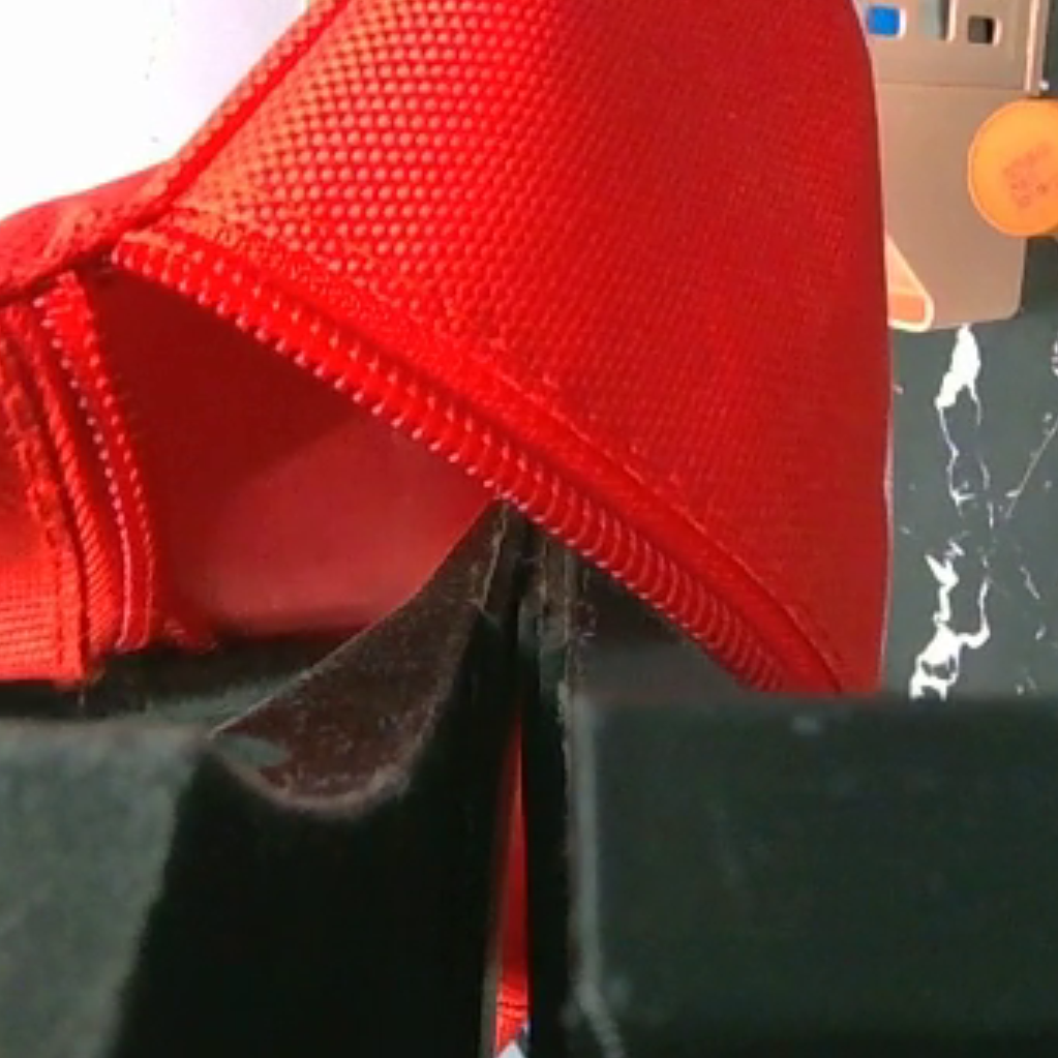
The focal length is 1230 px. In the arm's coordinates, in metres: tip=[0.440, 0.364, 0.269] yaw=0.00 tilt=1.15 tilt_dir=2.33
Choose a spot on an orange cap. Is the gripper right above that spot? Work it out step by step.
Orange cap: at (1047, 159)
Going straight down, the gripper lands at: (531, 518)
Gap right in the image ≈ -0.033 m, ignoring height (the point only appears right of the landing spot because of the viewpoint)
Gap up in the image ≈ 0.046 m
Image right, in the arm's axes = (cos(yaw), sin(yaw)) = (cos(0.00), sin(0.00)) = (1.000, 0.000)
Image up, in the arm's axes = (-sin(yaw), cos(yaw)) = (0.000, 1.000)
Move = gap right × image right + gap up × image up = -0.033 × (1.000, 0.000) + 0.046 × (0.000, 1.000) = (-0.033, 0.046) m
New position = tip + move = (0.440, 0.364) + (-0.033, 0.046) = (0.407, 0.410) m
Distance to move = √((-0.033)² + 0.046²) = 0.057 m
Lined up (within 0.02 m)? 0.057 ≥ 0.02, so no
